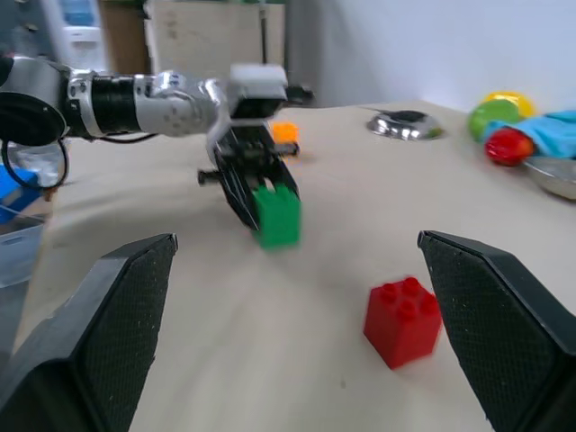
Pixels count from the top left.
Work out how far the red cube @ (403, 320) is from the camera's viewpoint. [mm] 196
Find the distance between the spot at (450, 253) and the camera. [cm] 8.8
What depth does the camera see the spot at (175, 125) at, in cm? 35.5
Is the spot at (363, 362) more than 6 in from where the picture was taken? Yes
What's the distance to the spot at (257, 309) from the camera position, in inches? 10.1
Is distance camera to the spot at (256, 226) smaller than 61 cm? Yes
